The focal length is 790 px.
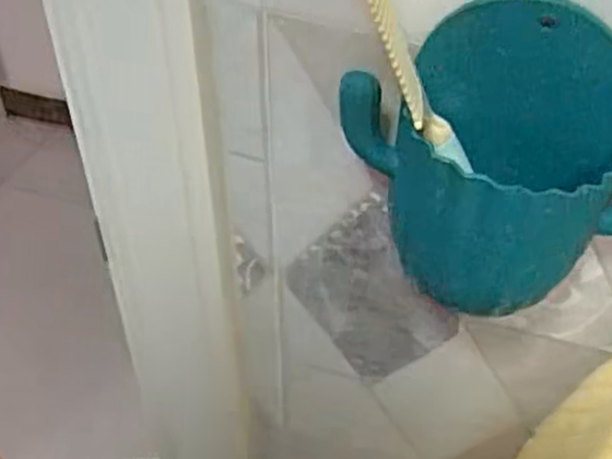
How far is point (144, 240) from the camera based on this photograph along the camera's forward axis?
1.495 feet

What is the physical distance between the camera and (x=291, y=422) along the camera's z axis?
0.509 m

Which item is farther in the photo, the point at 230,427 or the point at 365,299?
the point at 230,427

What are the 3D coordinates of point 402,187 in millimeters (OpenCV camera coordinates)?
(42, -18, 338)

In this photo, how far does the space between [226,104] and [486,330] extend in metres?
0.175

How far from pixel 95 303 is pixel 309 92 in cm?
21.7

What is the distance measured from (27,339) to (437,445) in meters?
0.263

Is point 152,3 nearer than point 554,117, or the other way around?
point 554,117

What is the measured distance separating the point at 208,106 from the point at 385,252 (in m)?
0.110

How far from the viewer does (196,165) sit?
41.0cm

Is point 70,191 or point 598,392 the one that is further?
point 70,191

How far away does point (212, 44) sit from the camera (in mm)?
352

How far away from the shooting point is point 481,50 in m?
0.303

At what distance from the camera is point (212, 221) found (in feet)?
1.400

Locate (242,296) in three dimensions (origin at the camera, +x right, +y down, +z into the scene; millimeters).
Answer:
(-34, 38, 452)

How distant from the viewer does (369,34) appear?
0.323 meters

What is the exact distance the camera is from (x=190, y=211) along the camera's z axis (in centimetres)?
43.0

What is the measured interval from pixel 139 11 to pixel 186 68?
0.030 metres

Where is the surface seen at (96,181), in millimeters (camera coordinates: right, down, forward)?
(-110, -25, 449)

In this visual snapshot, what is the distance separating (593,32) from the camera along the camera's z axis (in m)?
0.286

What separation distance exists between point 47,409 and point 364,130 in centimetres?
33.3

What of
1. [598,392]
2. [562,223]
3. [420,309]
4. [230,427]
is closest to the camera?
[562,223]

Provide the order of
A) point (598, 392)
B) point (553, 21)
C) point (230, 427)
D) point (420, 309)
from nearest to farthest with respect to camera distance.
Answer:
point (553, 21)
point (598, 392)
point (420, 309)
point (230, 427)
